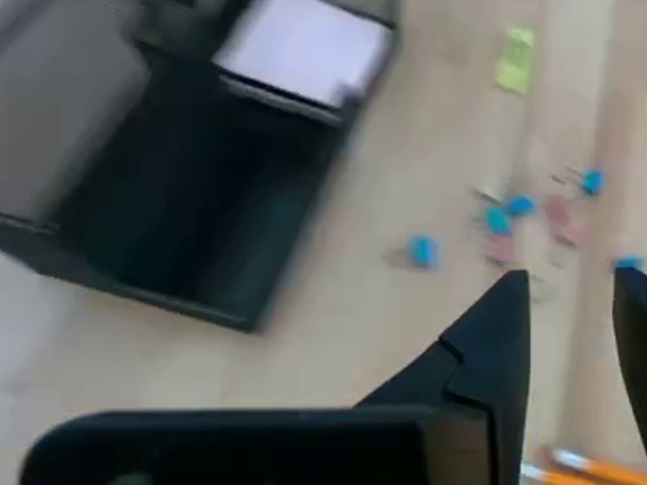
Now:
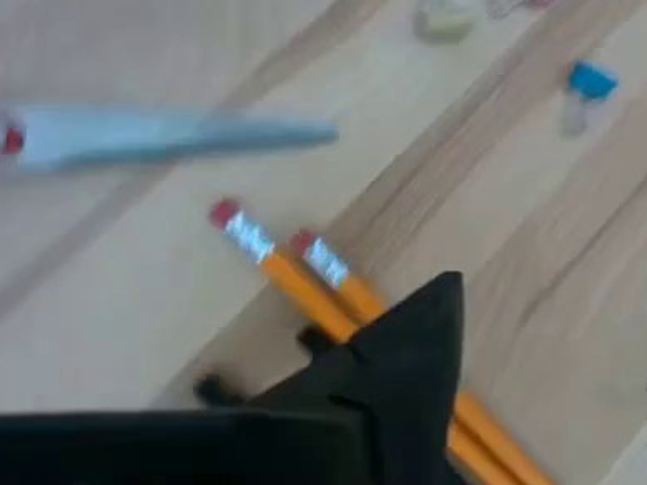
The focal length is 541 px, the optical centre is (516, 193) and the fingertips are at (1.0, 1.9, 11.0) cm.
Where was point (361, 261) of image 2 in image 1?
[587, 447]
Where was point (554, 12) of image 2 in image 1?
[585, 244]
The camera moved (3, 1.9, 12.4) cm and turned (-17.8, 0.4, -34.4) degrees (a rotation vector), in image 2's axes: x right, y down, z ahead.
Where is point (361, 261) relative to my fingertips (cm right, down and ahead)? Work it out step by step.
Same point in image 1: (587, 447)
Lens distortion: small
With the camera's turn undone = (587, 447) rotated by (17.8, -0.4, 34.4) degrees = (482, 267)
Shift in x = 482 − 361 = 121 px
Pixels from centre = 482 − 516 = -34 px
Depth = (focal length × move right − pixels from centre × move ahead) ÷ shift = (541 × 3 − (-34) × 12.4) ÷ 121 = (1623 − (-421.6)) ÷ 121 = 2044.6 ÷ 121 = 16.9 cm
Right of the camera = (x − centre x) × depth ÷ focal length = (361 − 516) × 16.9 ÷ 541 = -4.8 cm
Down from the camera = (y − centre y) × depth ÷ focal length = (261 − 193) × 16.9 ÷ 541 = 2.1 cm
From the fingertips = (right, down, depth) − fingertips = (-4.8, 2.1, 16.9) − (1.0, 1.9, 11.0) = (-5.8, 0.2, 5.9) cm
Would the fingertips close on that exact spot? no
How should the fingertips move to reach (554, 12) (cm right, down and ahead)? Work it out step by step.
Same point in image 1: (585, 244)
Lens distortion: small
With the camera's turn undone = (585, 244) rotated by (17.8, -0.4, 34.4) degrees = (590, 114)
Shift in y = 114 − 12 = 102 px
Pixels from centre = 114 − 193 = -79 px
Depth = (focal length × move down − pixels from centre × move ahead) ÷ shift = (541 × 1.9 − (-79) × 12.4) ÷ 102 = (1027.9 − (-979.6)) ÷ 102 = 2007.5 ÷ 102 = 19.7 cm
Right of the camera = (x − centre x) × depth ÷ focal length = (554 − 516) × 19.7 ÷ 541 = 1.4 cm
Down from the camera = (y − centre y) × depth ÷ focal length = (12 − 193) × 19.7 ÷ 541 = -6.6 cm
From the fingertips = (right, down, depth) − fingertips = (1.4, -6.6, 19.7) − (1.0, 1.9, 11.0) = (0.4, -8.5, 8.7) cm
Would the fingertips close on that exact spot? no
